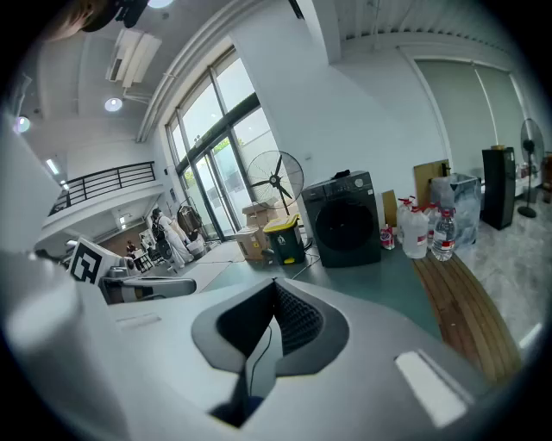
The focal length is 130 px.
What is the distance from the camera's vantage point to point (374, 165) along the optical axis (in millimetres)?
1373

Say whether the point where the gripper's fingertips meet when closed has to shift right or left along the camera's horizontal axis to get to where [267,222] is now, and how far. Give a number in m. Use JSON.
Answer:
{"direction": "left", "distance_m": 0.123}

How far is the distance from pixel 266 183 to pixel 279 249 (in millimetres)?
925

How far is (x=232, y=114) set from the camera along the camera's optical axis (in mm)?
2193

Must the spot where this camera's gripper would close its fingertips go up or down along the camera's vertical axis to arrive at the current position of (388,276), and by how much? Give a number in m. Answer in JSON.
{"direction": "down", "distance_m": 0.463}

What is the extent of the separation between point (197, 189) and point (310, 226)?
3333mm

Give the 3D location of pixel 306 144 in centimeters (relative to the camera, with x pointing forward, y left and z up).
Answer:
(165.9, -42.8, 99.9)

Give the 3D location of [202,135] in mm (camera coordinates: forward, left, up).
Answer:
(2747, 1861, 2040)

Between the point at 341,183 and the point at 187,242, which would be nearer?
the point at 341,183

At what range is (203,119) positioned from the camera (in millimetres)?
2609

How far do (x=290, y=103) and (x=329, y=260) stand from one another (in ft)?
6.938

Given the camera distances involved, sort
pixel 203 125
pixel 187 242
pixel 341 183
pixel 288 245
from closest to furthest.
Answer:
pixel 341 183 → pixel 288 245 → pixel 203 125 → pixel 187 242

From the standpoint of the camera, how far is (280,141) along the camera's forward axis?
1.794m

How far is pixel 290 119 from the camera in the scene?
63.54 inches

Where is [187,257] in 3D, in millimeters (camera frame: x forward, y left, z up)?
(2877, 2241, -1048)

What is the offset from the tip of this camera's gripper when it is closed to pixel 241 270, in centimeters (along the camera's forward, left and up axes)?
(174.5, 51.7, -77.7)

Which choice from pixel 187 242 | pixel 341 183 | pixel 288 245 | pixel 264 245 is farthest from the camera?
pixel 187 242

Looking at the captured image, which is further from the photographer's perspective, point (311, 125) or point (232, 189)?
point (232, 189)

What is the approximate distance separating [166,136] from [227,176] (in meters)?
3.309

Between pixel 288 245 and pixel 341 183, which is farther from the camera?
pixel 288 245

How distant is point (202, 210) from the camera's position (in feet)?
12.192

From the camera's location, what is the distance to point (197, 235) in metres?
3.799

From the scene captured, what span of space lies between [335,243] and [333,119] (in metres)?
1.545

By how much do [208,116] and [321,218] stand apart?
3.483m

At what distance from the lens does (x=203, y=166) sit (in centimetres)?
312.8

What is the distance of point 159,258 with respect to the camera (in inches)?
178.85

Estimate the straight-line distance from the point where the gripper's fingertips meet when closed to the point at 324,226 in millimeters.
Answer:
1123
